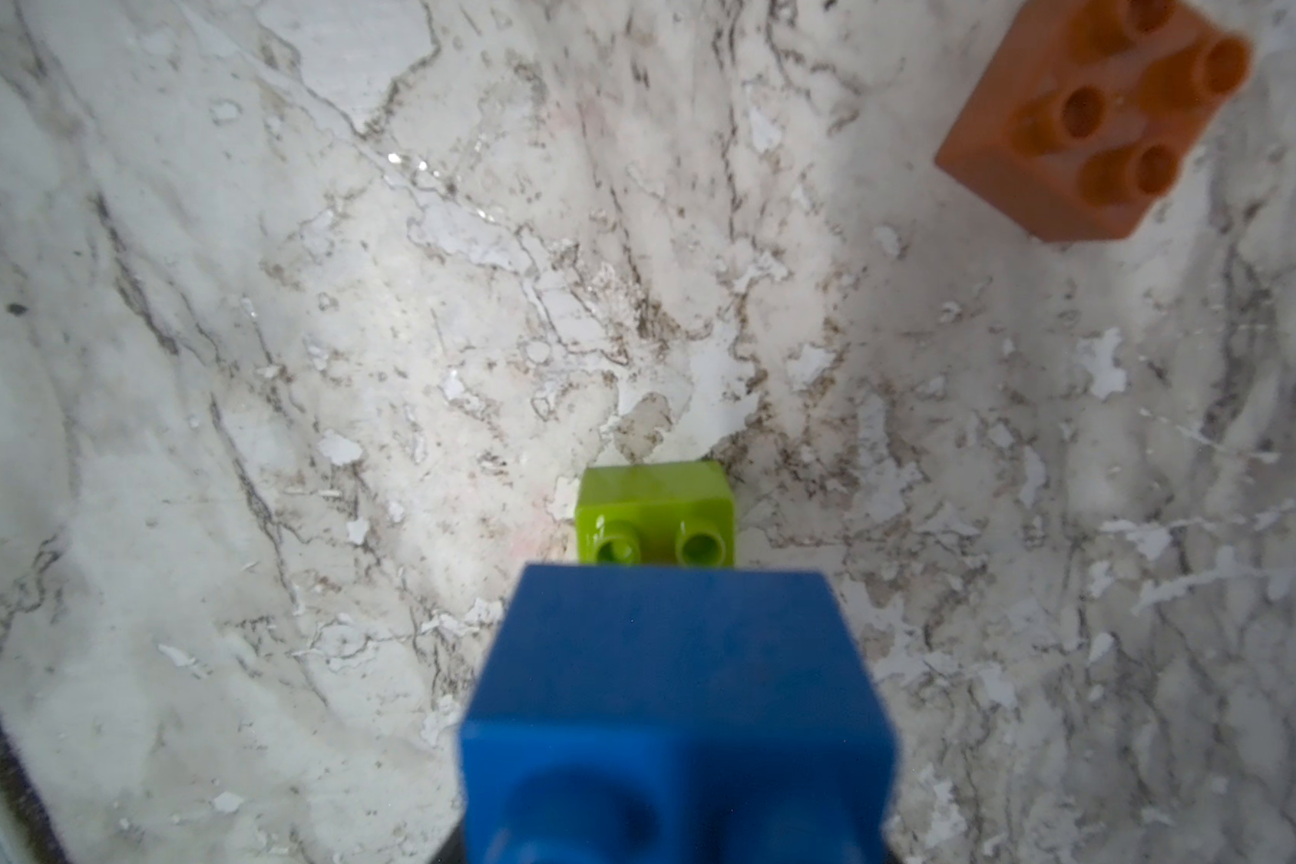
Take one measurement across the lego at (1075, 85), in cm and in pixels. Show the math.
True span: about 3.6 cm
Edges: (1005, 38), (1182, 159)
Span in pixels = sqrt((1182 - 1005)^2 + (159 - 38)^2) = 214 px
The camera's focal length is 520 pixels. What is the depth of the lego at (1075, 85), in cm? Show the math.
Distance = focal length * true span / span in pixels = 520 * 3.6 / 214 = 8.7 cm
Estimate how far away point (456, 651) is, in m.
0.129
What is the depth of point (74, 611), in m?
0.122
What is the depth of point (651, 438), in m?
0.117
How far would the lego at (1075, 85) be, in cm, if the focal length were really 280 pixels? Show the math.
Distance = focal length * true span / span in pixels = 280 * 3.6 / 214 = 4.7 cm
